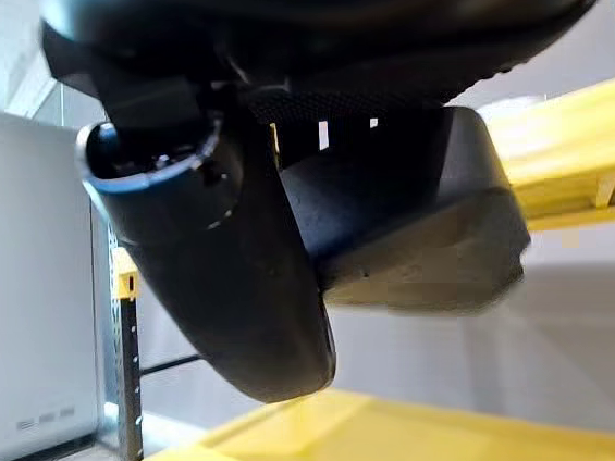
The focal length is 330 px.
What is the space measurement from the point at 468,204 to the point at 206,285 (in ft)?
0.183

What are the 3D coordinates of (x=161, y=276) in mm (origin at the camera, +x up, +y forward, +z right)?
(-9, 61, -27)

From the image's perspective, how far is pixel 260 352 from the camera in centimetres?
7.1

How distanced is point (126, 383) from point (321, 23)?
2.580 feet

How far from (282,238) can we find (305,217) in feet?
0.075

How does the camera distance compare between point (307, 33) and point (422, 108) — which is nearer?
point (307, 33)

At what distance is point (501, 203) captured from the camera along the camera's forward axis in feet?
0.232

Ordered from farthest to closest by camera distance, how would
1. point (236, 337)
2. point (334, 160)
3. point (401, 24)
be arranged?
point (334, 160), point (236, 337), point (401, 24)

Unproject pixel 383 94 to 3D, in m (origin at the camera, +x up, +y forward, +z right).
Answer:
(0.026, 0.063, 0.015)

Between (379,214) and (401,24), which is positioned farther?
(379,214)

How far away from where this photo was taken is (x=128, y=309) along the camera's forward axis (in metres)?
0.688

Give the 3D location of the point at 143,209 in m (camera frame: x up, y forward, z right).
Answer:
(0.003, 0.053, -0.026)

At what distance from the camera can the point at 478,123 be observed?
0.088 m

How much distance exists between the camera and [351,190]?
83mm

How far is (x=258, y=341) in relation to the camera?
0.070 m

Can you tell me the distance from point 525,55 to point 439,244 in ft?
0.125

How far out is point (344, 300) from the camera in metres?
0.082

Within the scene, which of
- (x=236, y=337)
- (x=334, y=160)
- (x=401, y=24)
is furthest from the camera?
(x=334, y=160)

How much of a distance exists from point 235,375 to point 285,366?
0.012 metres

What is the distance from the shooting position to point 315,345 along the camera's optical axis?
0.240 feet

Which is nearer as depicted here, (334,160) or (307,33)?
(307,33)

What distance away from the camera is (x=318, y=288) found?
7.3 cm

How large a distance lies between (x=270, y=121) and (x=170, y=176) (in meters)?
0.028
